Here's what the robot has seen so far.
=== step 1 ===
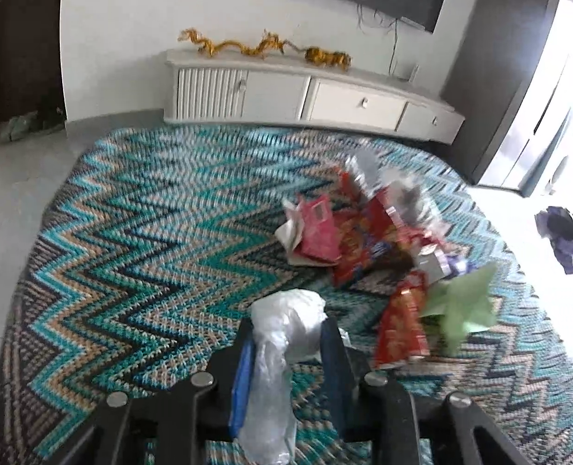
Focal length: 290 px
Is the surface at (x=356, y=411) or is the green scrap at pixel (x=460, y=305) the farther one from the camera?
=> Given the surface at (x=356, y=411) and the green scrap at pixel (x=460, y=305), the farther one from the lens is the green scrap at pixel (x=460, y=305).
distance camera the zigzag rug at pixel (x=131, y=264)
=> From the look of it, the zigzag rug at pixel (x=131, y=264) is 7.8 in from the camera.
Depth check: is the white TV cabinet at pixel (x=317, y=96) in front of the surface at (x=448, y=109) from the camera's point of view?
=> Yes
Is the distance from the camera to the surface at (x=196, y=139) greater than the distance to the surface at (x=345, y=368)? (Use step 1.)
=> Yes
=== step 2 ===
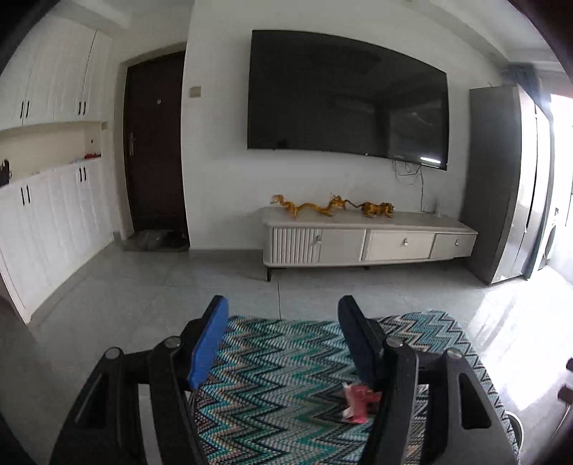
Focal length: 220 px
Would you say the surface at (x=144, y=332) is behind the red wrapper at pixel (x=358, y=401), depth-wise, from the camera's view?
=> Yes
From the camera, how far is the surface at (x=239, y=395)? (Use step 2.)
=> Looking through the camera, the surface at (x=239, y=395) is about 11.6 in away.
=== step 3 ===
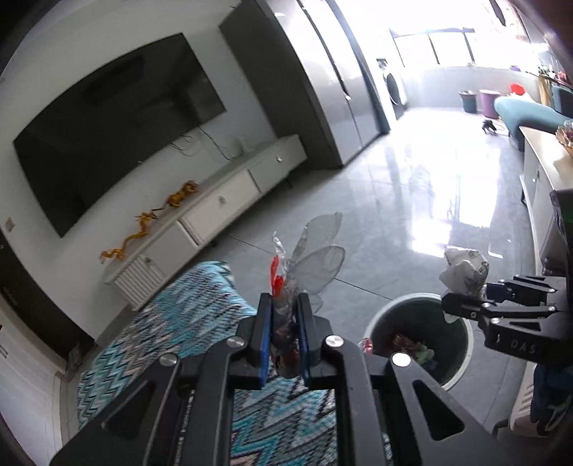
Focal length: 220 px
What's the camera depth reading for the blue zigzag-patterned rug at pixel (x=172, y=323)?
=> In this image, the depth of the blue zigzag-patterned rug at pixel (x=172, y=323) is roughly 14.8 in.
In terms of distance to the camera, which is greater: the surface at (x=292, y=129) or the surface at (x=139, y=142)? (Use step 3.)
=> Of the surface at (x=292, y=129) and the surface at (x=139, y=142), the more distant from the viewpoint is the surface at (x=292, y=129).
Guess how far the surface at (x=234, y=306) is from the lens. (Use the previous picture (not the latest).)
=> Looking through the camera, the surface at (x=234, y=306) is about 45.9 in away.
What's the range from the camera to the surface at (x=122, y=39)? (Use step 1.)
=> The camera sees the surface at (x=122, y=39) at a depth of 37.2 in.
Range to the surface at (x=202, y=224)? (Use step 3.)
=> The depth of the surface at (x=202, y=224) is 54.6 in.
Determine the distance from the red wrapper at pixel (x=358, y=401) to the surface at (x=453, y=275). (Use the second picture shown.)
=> The distance of the red wrapper at pixel (x=358, y=401) from the surface at (x=453, y=275) is about 69.8 in.
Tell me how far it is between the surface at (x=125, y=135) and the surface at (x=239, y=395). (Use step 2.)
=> Straight-line distance, the surface at (x=125, y=135) to the surface at (x=239, y=395): 100.9 in.
